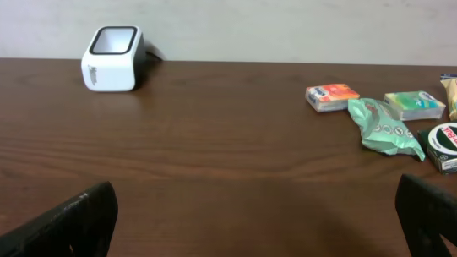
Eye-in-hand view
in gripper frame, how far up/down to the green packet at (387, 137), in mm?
Down: 113 mm.
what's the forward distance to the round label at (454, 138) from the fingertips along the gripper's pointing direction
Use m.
Approximately 0.226 m.
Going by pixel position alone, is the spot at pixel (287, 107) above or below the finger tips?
Above.
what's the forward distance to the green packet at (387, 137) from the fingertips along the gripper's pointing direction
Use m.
Approximately 0.229 m.
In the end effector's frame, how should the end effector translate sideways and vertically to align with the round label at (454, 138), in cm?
Right: 25.8 cm, then down: 11.2 cm.
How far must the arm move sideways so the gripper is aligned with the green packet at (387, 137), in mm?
Right: 173 mm.
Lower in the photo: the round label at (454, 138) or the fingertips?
The fingertips.
